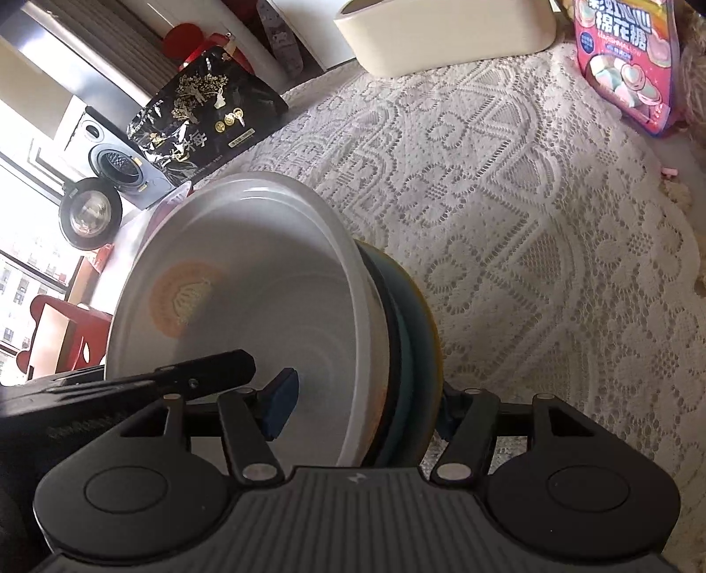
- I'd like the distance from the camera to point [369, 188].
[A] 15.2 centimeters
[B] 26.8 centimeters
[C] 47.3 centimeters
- B
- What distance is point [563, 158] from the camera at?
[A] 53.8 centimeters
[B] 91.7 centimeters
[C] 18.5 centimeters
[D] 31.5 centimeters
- C
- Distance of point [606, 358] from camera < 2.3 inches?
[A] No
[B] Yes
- A
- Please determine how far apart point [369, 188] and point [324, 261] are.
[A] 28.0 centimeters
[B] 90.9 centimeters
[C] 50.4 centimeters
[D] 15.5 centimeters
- D
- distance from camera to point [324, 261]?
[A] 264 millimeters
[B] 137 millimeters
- B
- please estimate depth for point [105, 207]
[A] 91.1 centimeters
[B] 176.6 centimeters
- B
